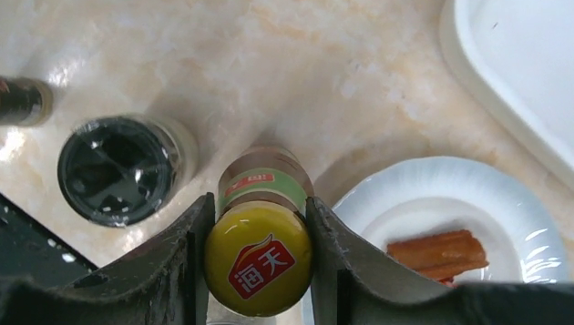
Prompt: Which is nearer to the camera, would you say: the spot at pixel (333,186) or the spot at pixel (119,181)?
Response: the spot at pixel (119,181)

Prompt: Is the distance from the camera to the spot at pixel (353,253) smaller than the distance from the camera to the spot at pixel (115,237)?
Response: yes

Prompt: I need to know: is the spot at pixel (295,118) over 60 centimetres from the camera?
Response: no

